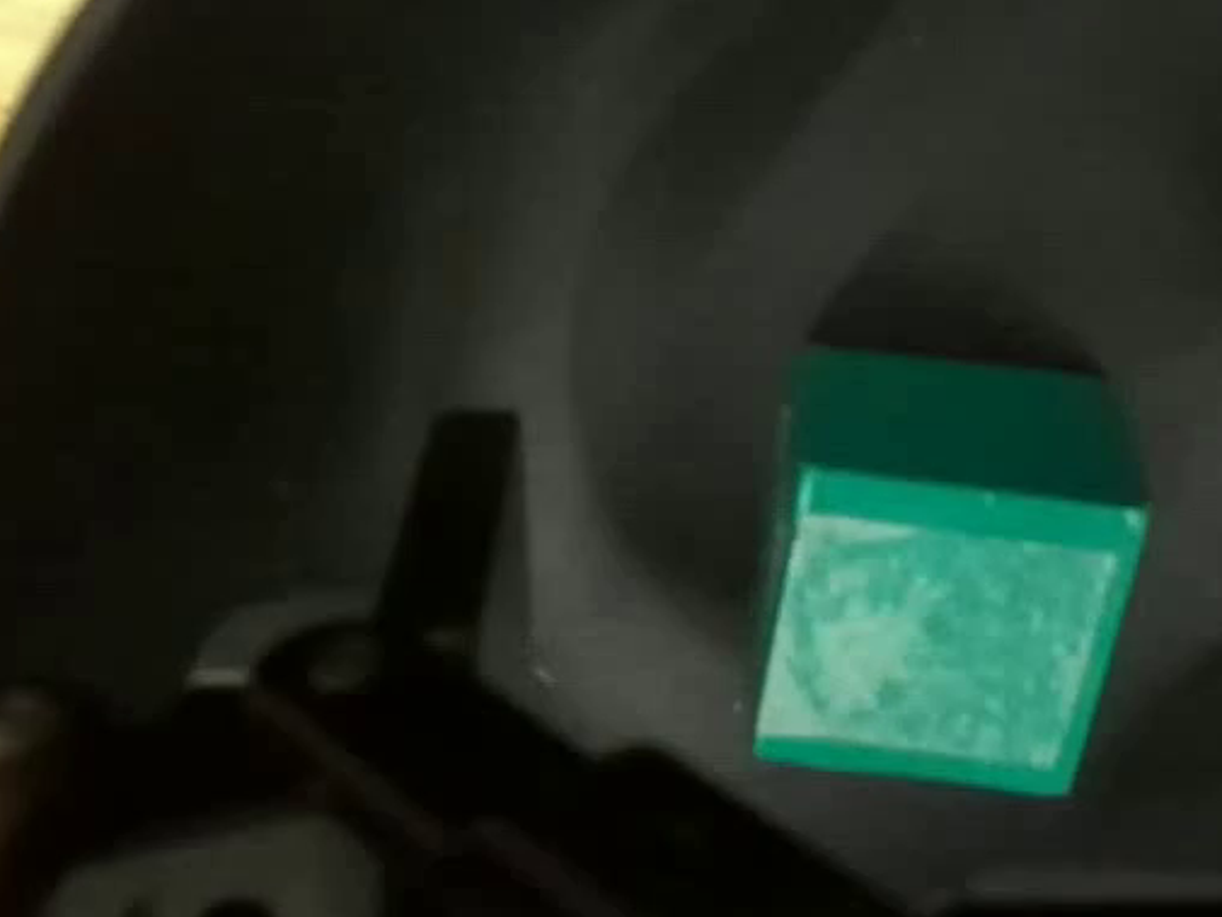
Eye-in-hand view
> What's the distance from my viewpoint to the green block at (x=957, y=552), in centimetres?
15.5 cm
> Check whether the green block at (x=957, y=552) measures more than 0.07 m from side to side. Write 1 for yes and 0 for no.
0
